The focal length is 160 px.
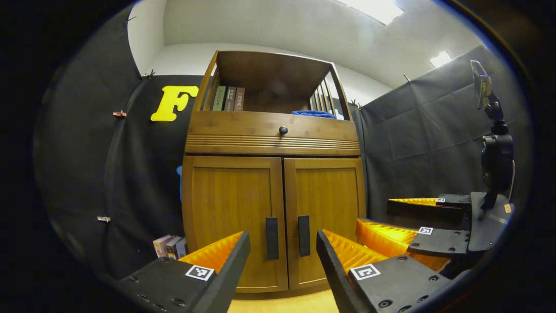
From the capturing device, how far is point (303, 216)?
407 millimetres

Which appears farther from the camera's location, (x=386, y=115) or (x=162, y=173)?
(x=386, y=115)

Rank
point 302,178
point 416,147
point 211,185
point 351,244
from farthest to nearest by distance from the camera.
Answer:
point 416,147 → point 302,178 → point 211,185 → point 351,244

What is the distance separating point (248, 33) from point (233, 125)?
83.59 inches

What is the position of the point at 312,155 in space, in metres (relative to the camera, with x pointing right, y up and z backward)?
(0.107, 0.002, -0.492)

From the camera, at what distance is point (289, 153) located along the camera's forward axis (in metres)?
0.47

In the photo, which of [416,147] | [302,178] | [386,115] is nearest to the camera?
[302,178]

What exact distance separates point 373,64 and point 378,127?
168.8cm

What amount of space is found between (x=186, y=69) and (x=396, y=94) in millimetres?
2144

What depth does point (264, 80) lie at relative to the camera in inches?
32.71

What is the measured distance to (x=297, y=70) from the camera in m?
0.77

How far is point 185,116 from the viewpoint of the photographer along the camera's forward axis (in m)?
0.84

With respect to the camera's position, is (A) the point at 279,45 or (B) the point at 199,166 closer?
(B) the point at 199,166

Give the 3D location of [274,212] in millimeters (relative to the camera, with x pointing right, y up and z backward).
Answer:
(-10, -175, -423)

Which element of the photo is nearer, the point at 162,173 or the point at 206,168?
the point at 206,168

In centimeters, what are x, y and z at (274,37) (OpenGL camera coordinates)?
(-6.6, 185.2, -165.6)

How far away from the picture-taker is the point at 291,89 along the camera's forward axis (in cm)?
91.8

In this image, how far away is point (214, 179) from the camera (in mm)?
409

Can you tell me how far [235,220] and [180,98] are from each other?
94.1 centimetres

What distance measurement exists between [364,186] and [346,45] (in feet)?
7.55

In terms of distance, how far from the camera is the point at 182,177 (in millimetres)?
387

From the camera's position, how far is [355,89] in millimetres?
1824

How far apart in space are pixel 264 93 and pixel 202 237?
91.0 cm
